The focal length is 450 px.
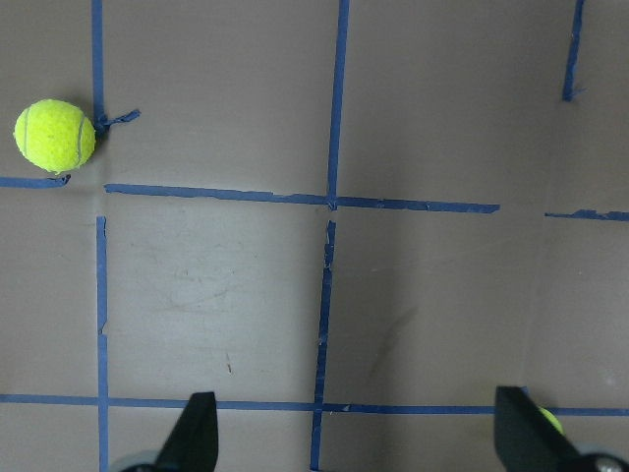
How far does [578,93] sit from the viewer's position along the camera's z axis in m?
0.481

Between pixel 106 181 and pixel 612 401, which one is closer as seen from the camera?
pixel 106 181

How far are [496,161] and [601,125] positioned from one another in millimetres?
121

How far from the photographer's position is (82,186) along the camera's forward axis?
465 millimetres

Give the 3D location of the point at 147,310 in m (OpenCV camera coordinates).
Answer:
(-0.185, 0.081, 0.492)

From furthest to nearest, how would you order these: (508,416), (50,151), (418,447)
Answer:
(418,447) → (50,151) → (508,416)

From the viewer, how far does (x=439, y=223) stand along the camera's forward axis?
49.6 cm

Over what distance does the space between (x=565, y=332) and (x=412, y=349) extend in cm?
18.1

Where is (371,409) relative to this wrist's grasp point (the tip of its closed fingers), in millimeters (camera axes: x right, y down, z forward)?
(49, 144, 368)

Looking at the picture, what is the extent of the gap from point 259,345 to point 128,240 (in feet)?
0.594

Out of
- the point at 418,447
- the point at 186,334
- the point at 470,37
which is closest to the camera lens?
the point at 470,37

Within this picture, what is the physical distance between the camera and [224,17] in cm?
44.6

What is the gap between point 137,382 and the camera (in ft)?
1.658

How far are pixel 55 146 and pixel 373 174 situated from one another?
0.996 ft

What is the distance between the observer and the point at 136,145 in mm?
462

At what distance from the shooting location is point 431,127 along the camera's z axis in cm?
47.8

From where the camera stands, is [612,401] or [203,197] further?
[612,401]

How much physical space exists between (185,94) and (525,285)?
16.61 inches

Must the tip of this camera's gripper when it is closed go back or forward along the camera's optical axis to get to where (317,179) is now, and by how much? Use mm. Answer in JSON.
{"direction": "forward", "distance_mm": 319}

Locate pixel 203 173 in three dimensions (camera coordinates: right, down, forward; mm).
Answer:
(-119, -64, 471)

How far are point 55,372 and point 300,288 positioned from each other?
11.17 inches

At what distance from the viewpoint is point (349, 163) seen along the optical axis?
0.479 metres

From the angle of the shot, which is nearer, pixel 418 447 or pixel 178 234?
pixel 178 234

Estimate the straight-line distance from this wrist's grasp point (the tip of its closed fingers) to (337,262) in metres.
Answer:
0.337

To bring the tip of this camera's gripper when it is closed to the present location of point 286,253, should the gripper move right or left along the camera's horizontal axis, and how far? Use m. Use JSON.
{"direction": "left", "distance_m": 0.047}

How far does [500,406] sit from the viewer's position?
14.1 centimetres

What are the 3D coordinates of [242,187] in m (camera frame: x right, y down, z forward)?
(-0.080, -0.050, 0.476)
